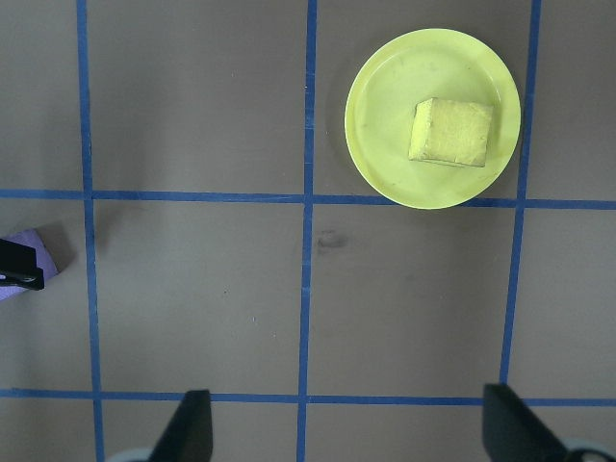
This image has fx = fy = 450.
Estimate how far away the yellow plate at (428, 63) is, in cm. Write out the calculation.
True span ≈ 18.5 cm
Edge pixels: (432, 29), (432, 208)
Span in pixels = 208 − 29 = 179 px
Depth = focal length × true span / span in pixels = 450 × 18.5 / 179 = 46.5 cm
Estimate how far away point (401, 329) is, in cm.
52.0
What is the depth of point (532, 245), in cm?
50.6
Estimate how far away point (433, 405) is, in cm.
53.5
